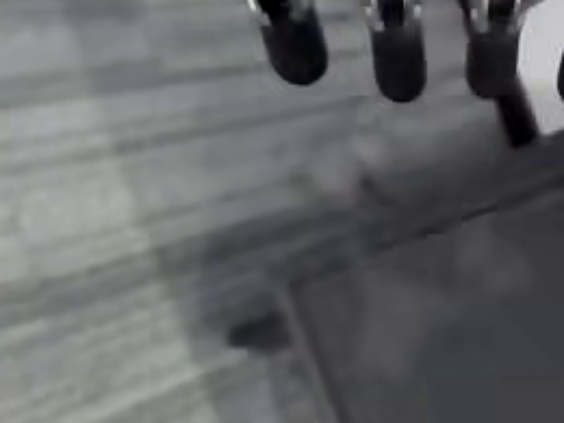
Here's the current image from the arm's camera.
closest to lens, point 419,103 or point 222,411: Point 222,411
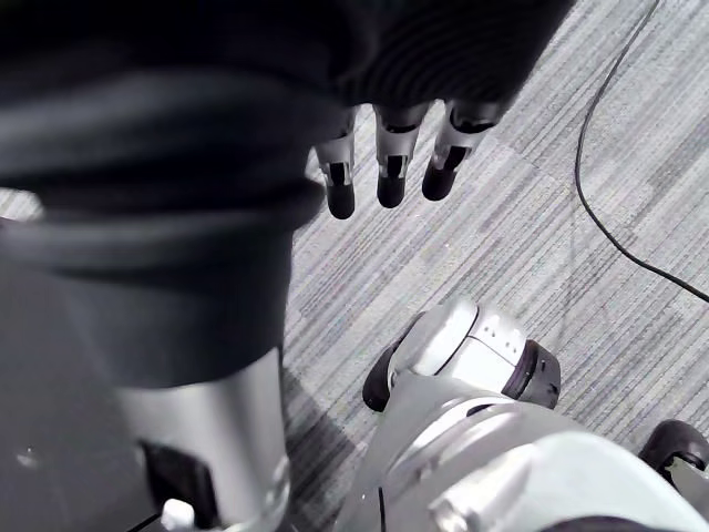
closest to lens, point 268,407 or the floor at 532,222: Point 268,407
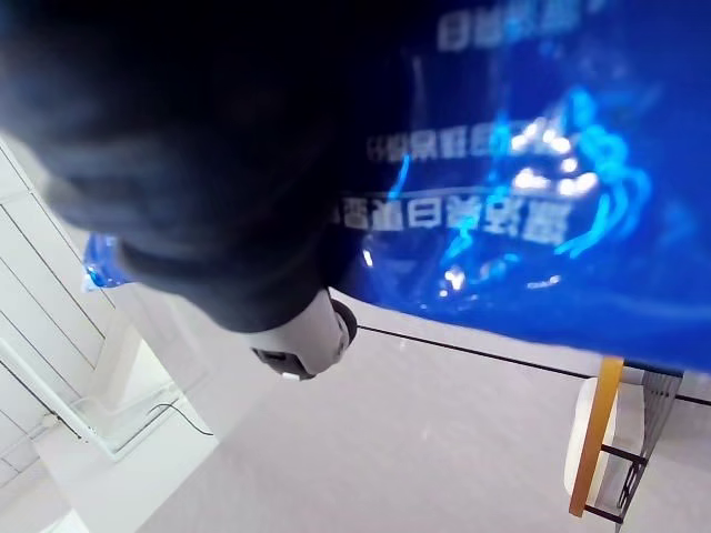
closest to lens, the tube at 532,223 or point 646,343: Point 646,343
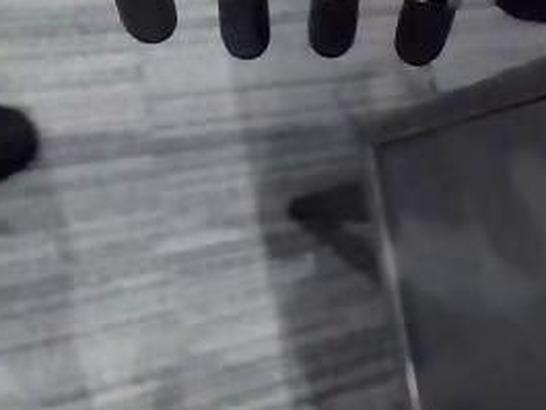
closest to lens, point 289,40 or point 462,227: Point 462,227
